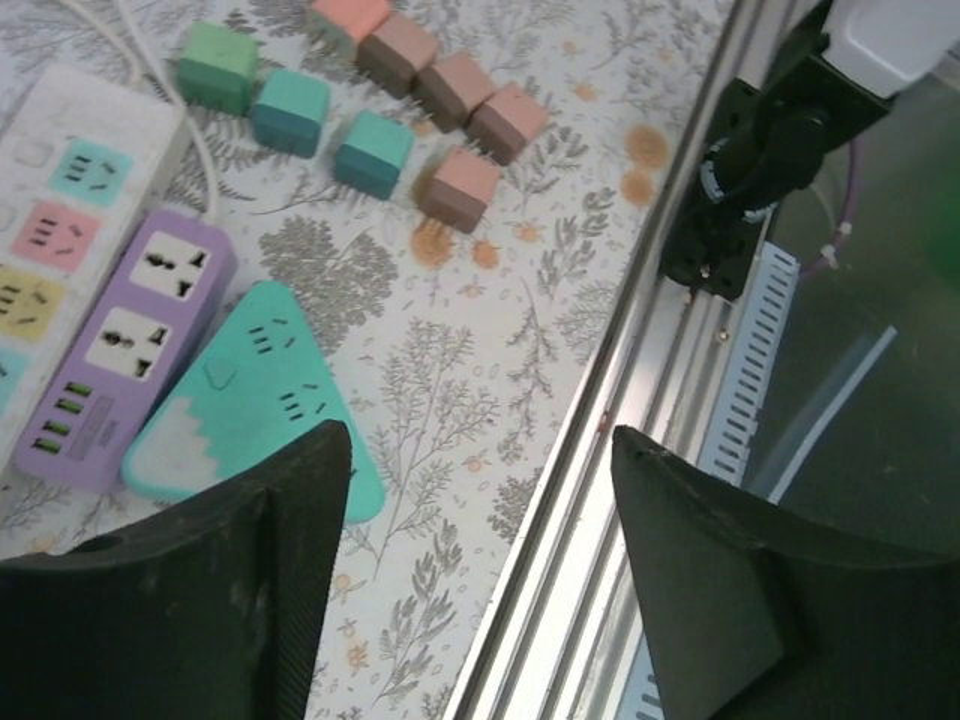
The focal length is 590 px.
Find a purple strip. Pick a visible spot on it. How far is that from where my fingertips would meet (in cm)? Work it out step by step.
Where the fingertips would meet: pixel (479, 435), depth ≈ 14.9 cm
Purple strip: pixel (128, 338), depth ≈ 31.8 cm
Ahead = object depth - fingertip depth = 31.8 - 14.9 = 16.9 cm
Right of the fingertips ≈ -19.0 cm
Down from the fingertips ≈ -3.1 cm
Total distance = sqrt(ahead^2 + right^2 + down^2) = sqrt(16.9^2 + (-19.0)^2 + (-3.1)^2) = 25.6 cm
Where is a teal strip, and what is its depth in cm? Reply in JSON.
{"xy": [248, 428], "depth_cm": 31.5}
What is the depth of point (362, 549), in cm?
35.4
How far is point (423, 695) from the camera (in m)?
0.345
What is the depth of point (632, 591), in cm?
39.1
